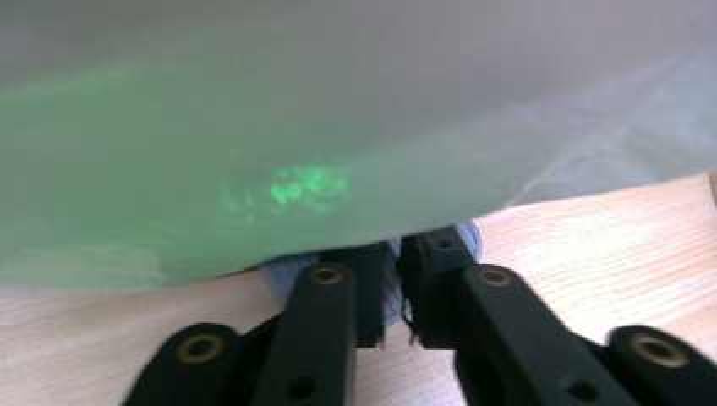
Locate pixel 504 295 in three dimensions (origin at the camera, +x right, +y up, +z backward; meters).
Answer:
(0.027, -0.017, -0.068)

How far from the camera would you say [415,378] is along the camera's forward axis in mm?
117

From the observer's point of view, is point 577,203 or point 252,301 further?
point 577,203

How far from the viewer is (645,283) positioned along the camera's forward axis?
171mm

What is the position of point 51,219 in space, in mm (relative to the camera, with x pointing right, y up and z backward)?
(-92, -5, -109)

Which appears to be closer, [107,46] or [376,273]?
[376,273]

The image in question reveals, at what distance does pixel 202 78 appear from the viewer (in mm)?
160

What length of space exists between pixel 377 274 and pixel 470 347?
0.026 meters

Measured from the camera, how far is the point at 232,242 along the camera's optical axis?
11.3cm

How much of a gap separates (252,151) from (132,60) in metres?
0.075

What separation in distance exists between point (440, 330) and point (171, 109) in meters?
0.131

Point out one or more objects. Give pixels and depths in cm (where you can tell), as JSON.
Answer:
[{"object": "grey-blue pedal", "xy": [467, 244]}, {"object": "bag", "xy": [339, 127], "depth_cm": 14.7}]

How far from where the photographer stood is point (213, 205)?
11.9 centimetres

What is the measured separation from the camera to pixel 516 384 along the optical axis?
51 millimetres

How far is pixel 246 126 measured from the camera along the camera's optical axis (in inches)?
5.65

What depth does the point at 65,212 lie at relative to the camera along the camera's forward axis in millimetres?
111

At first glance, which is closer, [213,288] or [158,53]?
[213,288]

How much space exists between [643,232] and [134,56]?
0.855 ft
